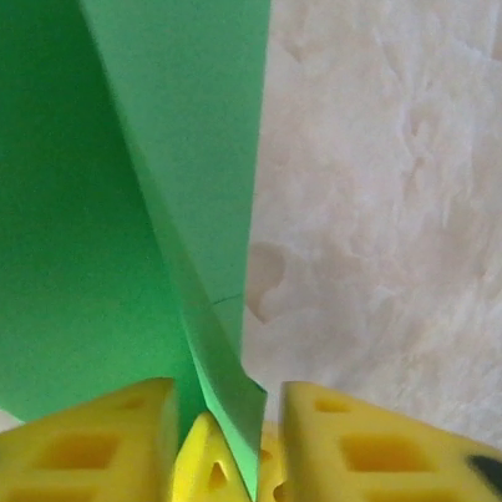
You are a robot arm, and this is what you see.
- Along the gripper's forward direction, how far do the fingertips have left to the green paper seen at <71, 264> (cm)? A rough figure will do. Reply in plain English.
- The green paper seen at <71, 264> lies ahead of the gripper tips, along the gripper axis, by 4 centimetres.
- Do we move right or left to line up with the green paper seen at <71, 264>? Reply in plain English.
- In the photo, the green paper seen at <71, 264> is found to the left of the gripper.
